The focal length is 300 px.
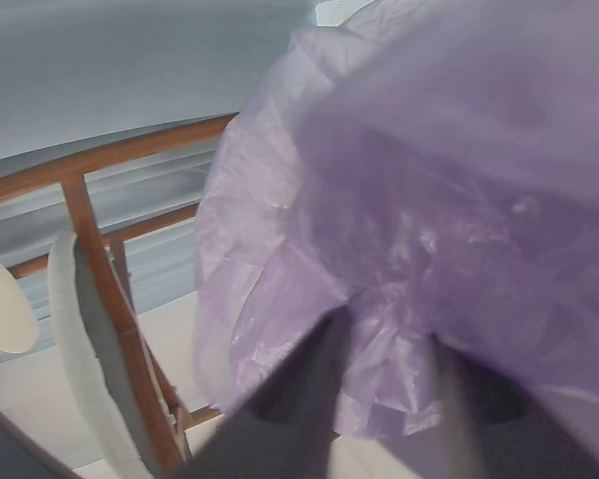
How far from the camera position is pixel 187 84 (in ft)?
1.092

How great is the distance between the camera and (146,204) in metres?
0.654

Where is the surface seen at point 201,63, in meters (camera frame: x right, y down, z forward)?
(-0.129, -0.199, 0.329)

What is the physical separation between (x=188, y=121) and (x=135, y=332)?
0.294 meters

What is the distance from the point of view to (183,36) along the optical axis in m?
0.306

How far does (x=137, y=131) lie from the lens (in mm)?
339

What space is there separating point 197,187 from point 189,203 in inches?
1.57

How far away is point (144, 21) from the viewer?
0.280m

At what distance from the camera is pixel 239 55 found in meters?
0.344

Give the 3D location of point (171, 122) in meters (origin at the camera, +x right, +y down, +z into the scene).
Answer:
(-0.162, -0.132, 0.354)

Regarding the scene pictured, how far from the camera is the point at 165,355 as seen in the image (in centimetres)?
262.8

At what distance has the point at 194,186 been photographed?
695mm

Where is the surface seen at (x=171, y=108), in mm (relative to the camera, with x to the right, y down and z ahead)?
(-159, -143, 339)

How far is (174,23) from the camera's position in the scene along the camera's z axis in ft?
0.968
